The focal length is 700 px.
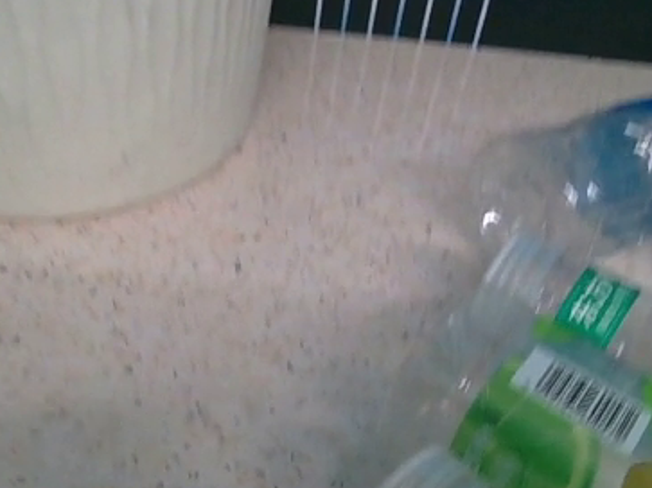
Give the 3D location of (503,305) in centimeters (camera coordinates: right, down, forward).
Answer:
(5.5, 1.9, 22.4)

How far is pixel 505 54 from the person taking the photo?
49.2 centimetres

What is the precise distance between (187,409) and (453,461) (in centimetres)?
9.6

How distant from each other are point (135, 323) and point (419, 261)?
0.421 feet

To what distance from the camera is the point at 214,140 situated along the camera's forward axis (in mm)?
334

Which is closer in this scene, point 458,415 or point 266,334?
point 458,415

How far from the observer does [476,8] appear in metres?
0.479

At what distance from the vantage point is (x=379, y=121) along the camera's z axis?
0.405 metres

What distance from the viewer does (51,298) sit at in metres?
0.272

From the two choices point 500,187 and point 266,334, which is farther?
point 500,187

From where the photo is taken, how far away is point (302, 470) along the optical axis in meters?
0.231

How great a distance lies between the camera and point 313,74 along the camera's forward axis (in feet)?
1.440

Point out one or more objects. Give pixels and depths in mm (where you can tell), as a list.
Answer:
- bin (24, 27): 236 mm
- blue-labelled clear bottle (634, 171)

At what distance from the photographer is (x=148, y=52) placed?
26.7cm

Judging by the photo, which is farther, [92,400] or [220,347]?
[220,347]

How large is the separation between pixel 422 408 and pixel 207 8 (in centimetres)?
17.2

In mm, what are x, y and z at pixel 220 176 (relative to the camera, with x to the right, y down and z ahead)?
(-53, -34, 347)

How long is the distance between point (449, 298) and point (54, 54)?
0.186m
